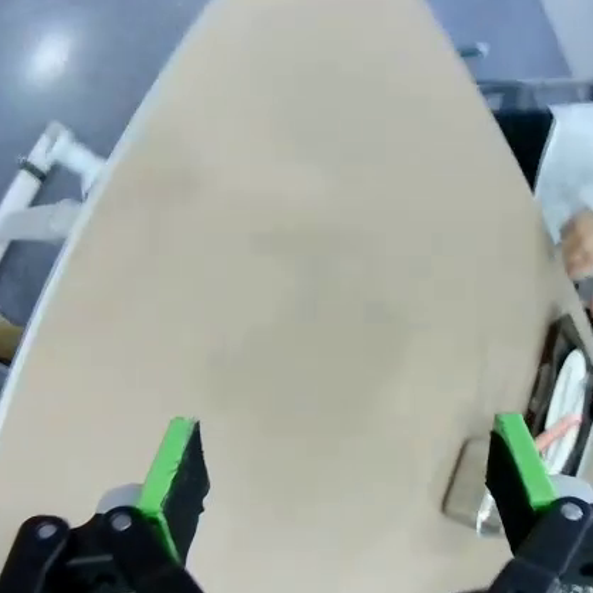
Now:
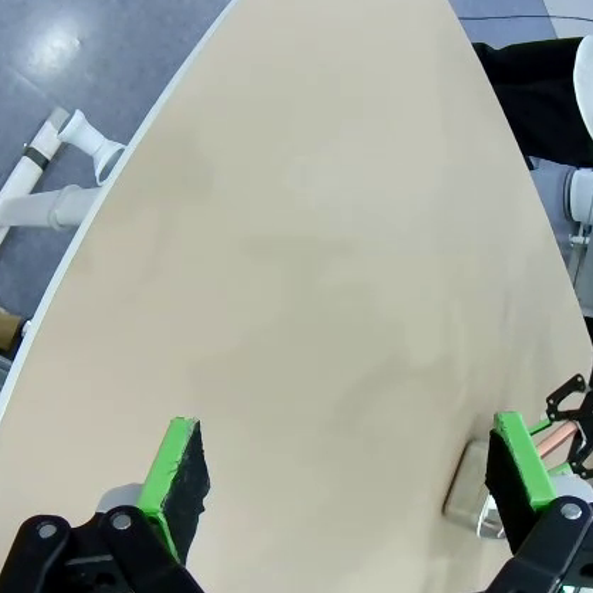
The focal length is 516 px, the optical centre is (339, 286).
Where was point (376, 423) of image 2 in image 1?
[369, 424]
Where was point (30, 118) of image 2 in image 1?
[26, 131]
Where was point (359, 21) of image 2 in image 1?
[336, 30]
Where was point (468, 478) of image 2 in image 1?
[468, 477]
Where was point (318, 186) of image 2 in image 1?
[299, 195]
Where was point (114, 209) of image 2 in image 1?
[98, 229]
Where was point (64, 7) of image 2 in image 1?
[55, 20]
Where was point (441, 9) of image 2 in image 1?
[422, 11]
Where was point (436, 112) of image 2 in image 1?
[419, 115]
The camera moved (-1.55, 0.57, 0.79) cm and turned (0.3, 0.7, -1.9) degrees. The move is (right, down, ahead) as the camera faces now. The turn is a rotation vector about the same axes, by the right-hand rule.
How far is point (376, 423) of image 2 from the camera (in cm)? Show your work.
Same point in image 1: (369, 424)
Lens distortion: small
Without the rotation = (369, 424) rotated by (-0.3, -0.7, 1.9) degrees = (358, 428)
Shift in x = 358 - 376 = -18 px
Pixels from centre = 358 - 339 = 19 px
Depth = (focal length × move right - pixels from centre × move ahead) / shift = (516 × (-1.55) - 19 × 0.79) / (-18) = (-799.8 - 15.01) / (-18) = -814.81 / (-18) = 45.3 cm
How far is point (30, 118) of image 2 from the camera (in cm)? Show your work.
Same point in image 1: (26, 131)
Lens distortion: too large to triangulate
Estimated depth ≈ 87.9 cm
